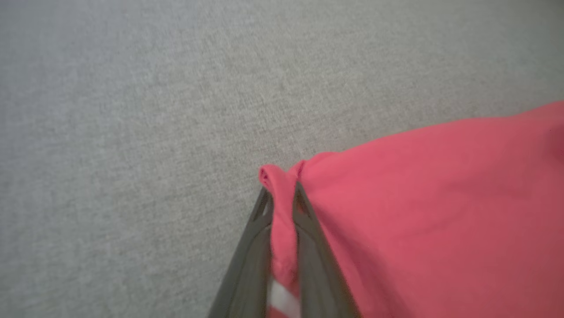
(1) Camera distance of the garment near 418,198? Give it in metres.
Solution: roughly 0.107 metres
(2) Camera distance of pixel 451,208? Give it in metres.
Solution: roughly 0.108 metres
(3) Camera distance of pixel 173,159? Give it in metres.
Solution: roughly 0.101 metres
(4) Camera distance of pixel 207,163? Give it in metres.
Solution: roughly 0.102 metres
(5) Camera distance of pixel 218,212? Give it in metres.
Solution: roughly 0.096 metres
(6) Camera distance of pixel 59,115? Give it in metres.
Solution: roughly 0.101 metres
